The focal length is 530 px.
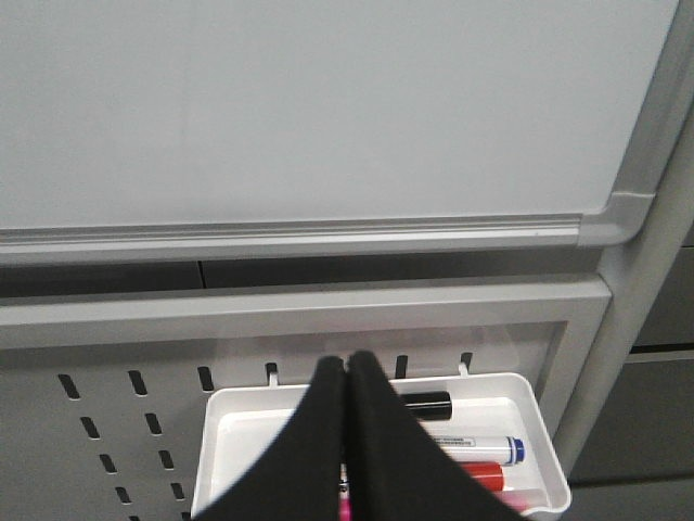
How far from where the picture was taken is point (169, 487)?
394 mm

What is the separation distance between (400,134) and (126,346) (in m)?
0.196

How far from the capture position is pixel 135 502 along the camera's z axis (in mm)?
402

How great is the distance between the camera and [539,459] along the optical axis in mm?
302

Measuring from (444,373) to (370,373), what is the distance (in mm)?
257

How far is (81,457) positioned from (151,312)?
158 mm

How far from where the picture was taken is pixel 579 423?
0.363 m

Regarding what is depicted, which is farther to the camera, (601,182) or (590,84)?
(601,182)

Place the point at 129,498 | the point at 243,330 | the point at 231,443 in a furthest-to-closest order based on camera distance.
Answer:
the point at 129,498 → the point at 231,443 → the point at 243,330

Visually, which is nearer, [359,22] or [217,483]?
[359,22]

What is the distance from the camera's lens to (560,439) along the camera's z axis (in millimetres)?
382

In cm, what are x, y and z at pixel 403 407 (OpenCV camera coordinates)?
(0.9, 2.7, 8.9)

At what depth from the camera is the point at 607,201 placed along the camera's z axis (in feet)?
0.857

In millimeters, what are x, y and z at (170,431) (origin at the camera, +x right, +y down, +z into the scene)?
(-119, 120, 354)

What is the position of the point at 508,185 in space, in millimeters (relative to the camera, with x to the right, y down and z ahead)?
(74, -30, 250)

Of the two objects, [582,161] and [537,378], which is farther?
[537,378]

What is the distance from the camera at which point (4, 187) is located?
0.754 feet

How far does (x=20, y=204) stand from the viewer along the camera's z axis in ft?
0.773

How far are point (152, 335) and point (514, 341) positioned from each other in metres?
0.211

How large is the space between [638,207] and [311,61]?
175 millimetres

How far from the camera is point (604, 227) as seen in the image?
0.270m

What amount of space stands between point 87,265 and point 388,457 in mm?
227

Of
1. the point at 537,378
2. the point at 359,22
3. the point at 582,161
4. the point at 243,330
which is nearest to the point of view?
the point at 359,22
